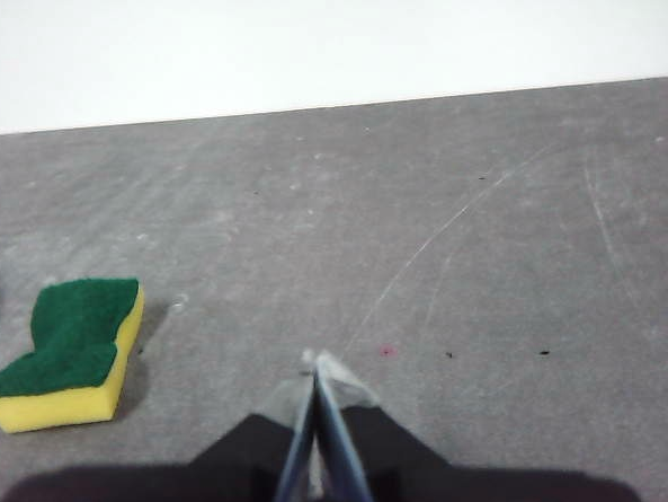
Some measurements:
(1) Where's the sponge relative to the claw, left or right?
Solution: Left
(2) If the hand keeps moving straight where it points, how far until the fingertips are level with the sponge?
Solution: 113 millimeters
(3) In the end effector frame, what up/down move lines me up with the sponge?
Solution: 80 millimeters down
